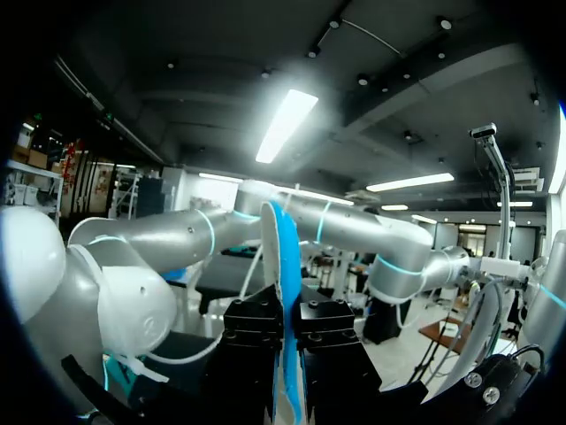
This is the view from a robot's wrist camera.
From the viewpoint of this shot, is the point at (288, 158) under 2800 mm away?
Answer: no
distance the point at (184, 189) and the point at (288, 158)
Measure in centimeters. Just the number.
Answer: 310.7
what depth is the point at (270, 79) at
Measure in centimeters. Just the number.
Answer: 192.5
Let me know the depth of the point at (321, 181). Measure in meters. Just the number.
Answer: 5.096
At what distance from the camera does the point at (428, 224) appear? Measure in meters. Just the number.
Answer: 4.931
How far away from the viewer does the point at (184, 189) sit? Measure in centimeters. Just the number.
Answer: 478.4
